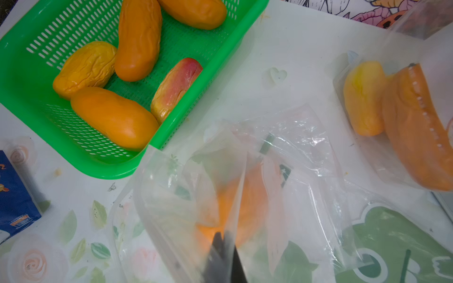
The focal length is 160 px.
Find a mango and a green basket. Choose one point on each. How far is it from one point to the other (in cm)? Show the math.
Mango: at (88, 69), depth ≈ 25.8 cm
Green basket: at (60, 25), depth ≈ 24.6 cm
Difference across the image ≈ 6.7 cm
Depth difference = 25.8 − 24.6 = 1.2 cm
Straight-line distance = √(difference across the image² + depth difference²) = √(6.7² + 1.2²) = 6.8 cm
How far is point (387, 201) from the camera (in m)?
0.267
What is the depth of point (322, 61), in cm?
31.7
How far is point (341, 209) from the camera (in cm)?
26.2
